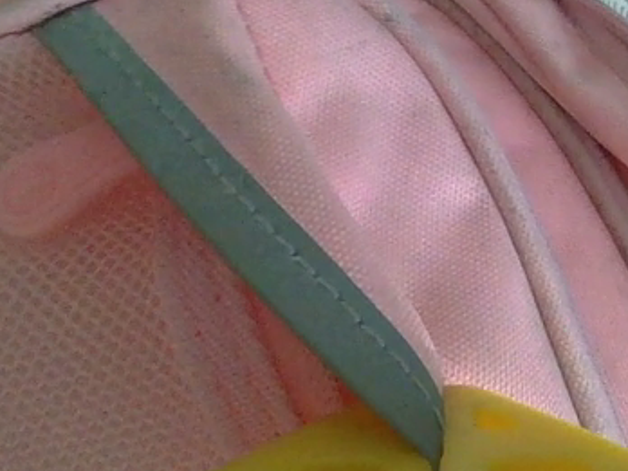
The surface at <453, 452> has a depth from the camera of 0.073 meters.
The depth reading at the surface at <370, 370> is 0.078 meters.
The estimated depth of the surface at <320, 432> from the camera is 0.081 meters.
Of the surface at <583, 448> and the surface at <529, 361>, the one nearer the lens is the surface at <583, 448>.
